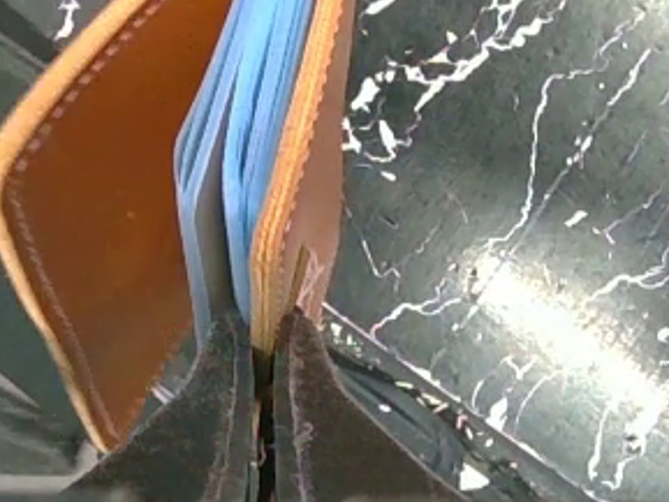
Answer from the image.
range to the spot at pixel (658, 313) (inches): 13.9
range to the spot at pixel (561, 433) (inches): 14.7
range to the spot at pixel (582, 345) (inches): 14.4
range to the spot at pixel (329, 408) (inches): 4.1
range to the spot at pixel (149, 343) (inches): 6.8
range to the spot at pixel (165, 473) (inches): 3.3
